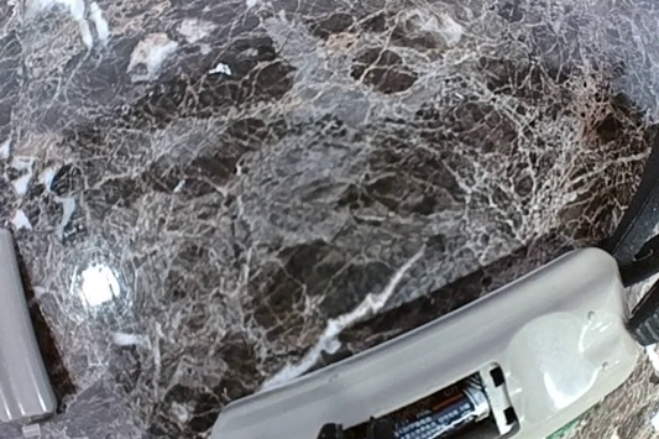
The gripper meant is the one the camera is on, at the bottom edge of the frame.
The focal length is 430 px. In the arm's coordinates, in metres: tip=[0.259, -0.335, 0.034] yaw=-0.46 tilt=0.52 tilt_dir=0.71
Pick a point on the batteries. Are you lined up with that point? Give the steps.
Batteries: at (450, 419)
Going straight down, the gripper lands at: (339, 404)
Offset right in the picture: about 0.025 m
Offset up in the picture: about 0.000 m
Picture right, in the arm's axes = (cos(yaw), sin(yaw)) = (cos(-0.46), sin(-0.46)) = (0.896, -0.444)
Picture up, in the arm's axes = (-sin(yaw), cos(yaw)) = (0.444, 0.896)
Move = offset right * picture right + offset up * picture up = 0.025 * (0.896, -0.444) + 0.000 * (0.444, 0.896) = (0.022, -0.011) m
New position = tip + move = (0.259, -0.335) + (0.022, -0.011) = (0.281, -0.346) m
Distance to move = sqrt(0.022^2 + (-0.011)^2) = 0.025 m
Lined up (within 0.02 m)? 0.025 >= 0.02, so no
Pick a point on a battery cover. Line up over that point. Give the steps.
Battery cover: at (5, 329)
Going straight down, the gripper lands at: (339, 404)
Offset right in the picture: about -0.099 m
Offset up in the picture: about 0.022 m
Picture right, in the arm's axes = (cos(yaw), sin(yaw)) = (cos(-0.46), sin(-0.46)) = (0.896, -0.444)
Picture up, in the arm's axes = (-sin(yaw), cos(yaw)) = (0.444, 0.896)
Move = offset right * picture right + offset up * picture up = -0.099 * (0.896, -0.444) + 0.022 * (0.444, 0.896) = (-0.079, 0.064) m
New position = tip + move = (0.259, -0.335) + (-0.079, 0.064) = (0.180, -0.271) m
Distance to move = sqrt((-0.079)^2 + 0.064^2) = 0.102 m
Lined up before moving (within 0.02 m)? 0.102 >= 0.02, so no
